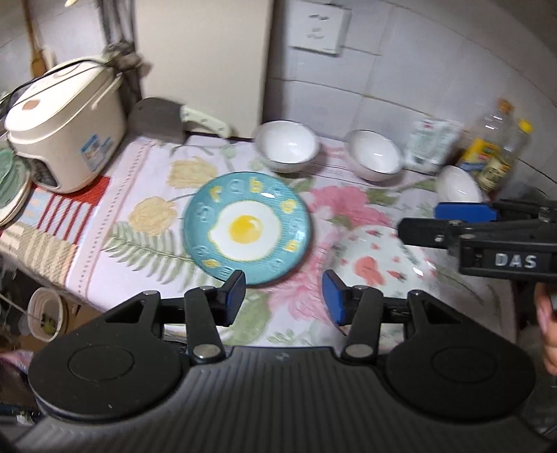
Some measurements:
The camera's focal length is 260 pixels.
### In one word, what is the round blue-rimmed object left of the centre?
Plate

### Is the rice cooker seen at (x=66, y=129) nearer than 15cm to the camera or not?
nope

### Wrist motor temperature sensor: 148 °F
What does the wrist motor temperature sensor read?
148 °F

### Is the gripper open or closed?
The gripper is open.

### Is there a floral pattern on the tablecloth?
Yes, there is.

